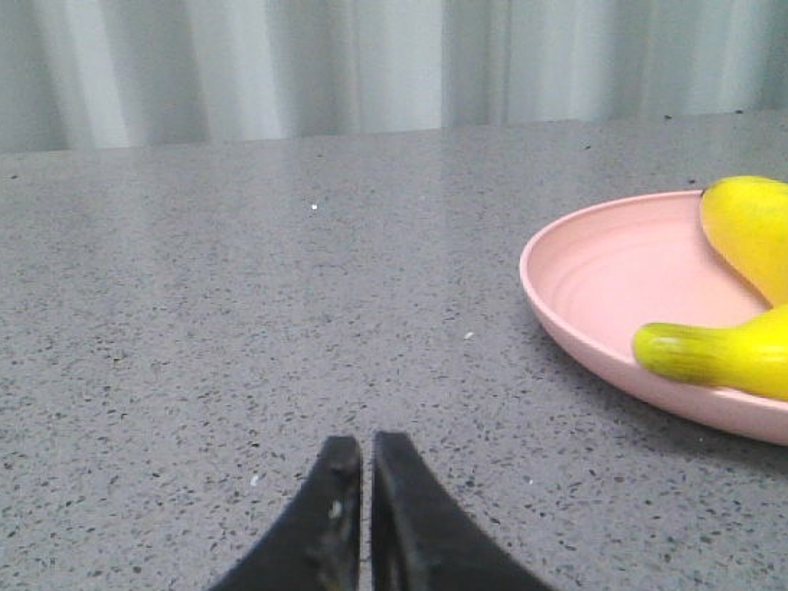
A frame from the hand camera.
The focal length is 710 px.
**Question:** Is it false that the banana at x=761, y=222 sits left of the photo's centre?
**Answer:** Yes

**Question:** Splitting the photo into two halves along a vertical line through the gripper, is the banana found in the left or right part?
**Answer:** Right

